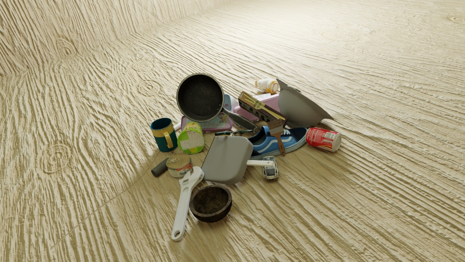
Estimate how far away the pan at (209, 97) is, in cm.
126.2
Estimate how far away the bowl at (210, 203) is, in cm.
94.2
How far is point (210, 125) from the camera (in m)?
1.302
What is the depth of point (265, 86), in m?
1.464
